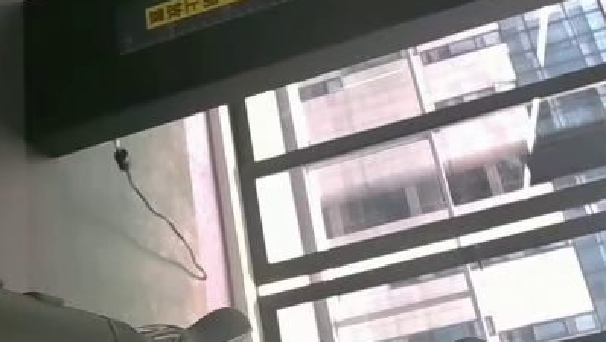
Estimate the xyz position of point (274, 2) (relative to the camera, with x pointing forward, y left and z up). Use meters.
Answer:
(0.524, 0.022, 0.133)

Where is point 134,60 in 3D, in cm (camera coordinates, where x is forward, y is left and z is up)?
(54.7, 13.8, 9.1)

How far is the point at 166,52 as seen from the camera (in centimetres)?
53.9

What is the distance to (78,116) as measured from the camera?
1.791ft

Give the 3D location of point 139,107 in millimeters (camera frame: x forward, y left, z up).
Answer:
(532, 130, 51)

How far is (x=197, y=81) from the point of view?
52.1 cm

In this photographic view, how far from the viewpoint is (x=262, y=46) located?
0.514 m

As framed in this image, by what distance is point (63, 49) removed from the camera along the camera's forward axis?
576mm

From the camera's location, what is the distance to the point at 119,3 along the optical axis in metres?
0.574

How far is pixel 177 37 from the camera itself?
541 millimetres

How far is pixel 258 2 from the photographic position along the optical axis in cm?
52.8

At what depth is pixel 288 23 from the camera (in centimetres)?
51.4

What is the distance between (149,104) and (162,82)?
2.0 cm
